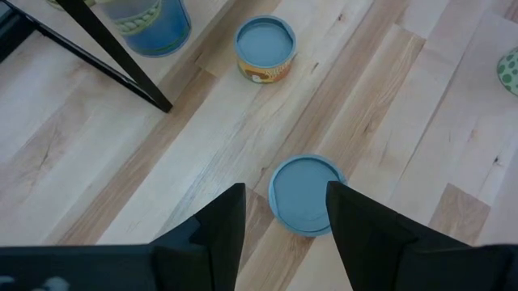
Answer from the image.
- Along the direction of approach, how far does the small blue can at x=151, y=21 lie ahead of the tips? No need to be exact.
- That'd be 5 in.
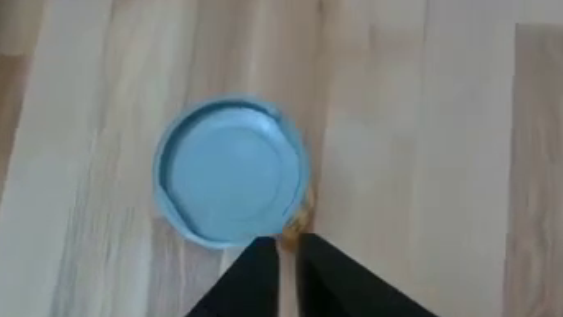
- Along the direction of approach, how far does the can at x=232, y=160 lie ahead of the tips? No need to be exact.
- That'd be 5 in.
